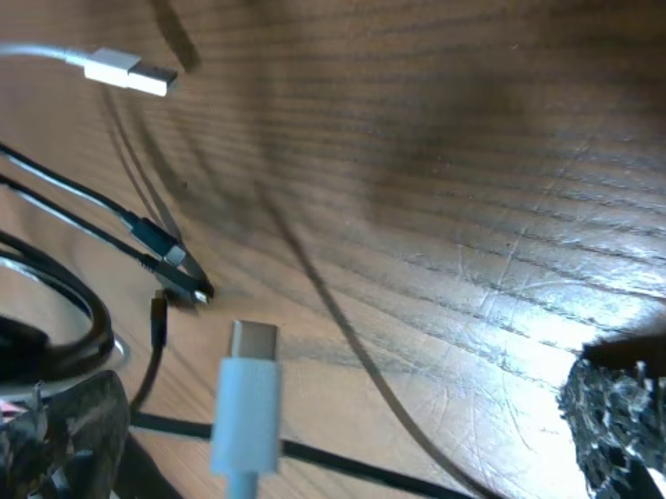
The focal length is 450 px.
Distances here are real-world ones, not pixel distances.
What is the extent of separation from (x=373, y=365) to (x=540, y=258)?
0.063 m

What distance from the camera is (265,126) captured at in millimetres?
135

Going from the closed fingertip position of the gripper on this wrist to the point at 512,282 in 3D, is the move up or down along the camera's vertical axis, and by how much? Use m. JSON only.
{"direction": "up", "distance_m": 0.027}

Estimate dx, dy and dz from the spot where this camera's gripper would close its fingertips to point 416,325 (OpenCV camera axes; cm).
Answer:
(2.1, -1.4, 2.4)

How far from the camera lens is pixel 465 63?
89mm

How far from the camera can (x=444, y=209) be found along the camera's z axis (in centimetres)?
10.2

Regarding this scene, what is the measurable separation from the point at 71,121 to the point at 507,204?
0.234m

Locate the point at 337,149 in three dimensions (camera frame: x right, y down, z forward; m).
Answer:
(0.001, -0.026, 0.118)

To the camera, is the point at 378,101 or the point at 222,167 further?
the point at 222,167

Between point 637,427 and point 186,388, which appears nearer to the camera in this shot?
point 637,427

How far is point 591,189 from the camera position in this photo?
0.263 feet

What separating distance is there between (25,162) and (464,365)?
336 mm

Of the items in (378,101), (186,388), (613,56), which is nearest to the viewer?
(613,56)

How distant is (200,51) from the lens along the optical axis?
0.145 metres

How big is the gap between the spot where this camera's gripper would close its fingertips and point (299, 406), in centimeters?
8.2

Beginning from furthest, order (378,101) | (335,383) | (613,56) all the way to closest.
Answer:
1. (335,383)
2. (378,101)
3. (613,56)

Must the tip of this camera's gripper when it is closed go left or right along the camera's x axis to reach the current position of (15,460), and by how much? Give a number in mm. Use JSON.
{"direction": "left", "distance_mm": 46}

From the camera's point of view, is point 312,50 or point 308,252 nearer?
point 312,50

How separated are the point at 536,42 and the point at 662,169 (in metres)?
0.031

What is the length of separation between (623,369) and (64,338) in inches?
18.35

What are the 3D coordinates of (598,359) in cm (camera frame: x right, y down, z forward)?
(5.3, 2.2, 8.9)

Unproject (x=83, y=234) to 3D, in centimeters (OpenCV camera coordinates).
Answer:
(-15.6, -0.9, 28.3)

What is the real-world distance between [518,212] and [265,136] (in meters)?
0.078

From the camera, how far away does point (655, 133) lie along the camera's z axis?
71mm

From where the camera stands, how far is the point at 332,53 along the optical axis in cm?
11.0

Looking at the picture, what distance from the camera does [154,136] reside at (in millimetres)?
182

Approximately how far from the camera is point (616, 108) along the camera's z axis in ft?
0.243
